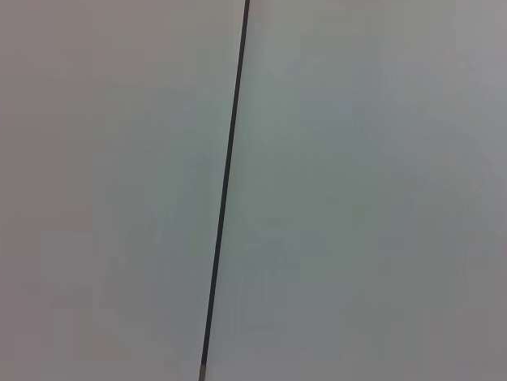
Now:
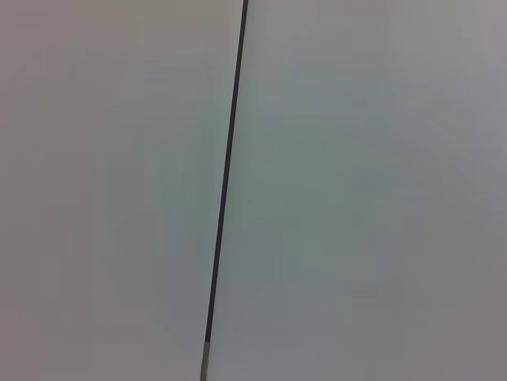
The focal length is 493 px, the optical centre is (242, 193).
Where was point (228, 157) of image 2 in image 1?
[226, 182]
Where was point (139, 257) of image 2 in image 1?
[138, 280]
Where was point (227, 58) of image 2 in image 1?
[226, 87]
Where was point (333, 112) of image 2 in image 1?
[328, 140]
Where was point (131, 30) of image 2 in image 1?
[133, 61]
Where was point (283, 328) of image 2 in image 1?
[279, 351]
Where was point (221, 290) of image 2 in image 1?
[218, 312]
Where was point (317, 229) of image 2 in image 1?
[312, 253]
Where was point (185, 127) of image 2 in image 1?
[184, 153]
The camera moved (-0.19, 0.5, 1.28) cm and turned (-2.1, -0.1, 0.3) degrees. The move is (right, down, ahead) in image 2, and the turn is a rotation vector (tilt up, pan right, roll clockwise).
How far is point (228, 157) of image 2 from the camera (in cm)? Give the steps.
In image 1: (226, 182)
Lens distortion: small
Corrected for the turn = (226, 182) rotated by (2.1, 0.1, -0.3) degrees = (227, 164)
Shift in y = 164 - 157 = 7 px, too small to triangulate
Estimated depth: about 41.4 cm
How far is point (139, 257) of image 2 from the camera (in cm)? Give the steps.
In image 1: (138, 280)
Lens distortion: small
Corrected for the turn = (138, 280) rotated by (2.1, 0.1, -0.3) degrees = (140, 262)
Shift in y = 262 - 257 = 5 px, too small to triangulate
Estimated depth: about 36.3 cm
